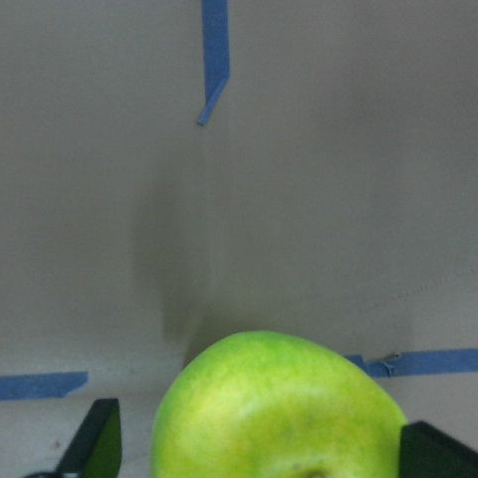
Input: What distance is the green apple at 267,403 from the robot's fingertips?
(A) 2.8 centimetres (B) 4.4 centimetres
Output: A
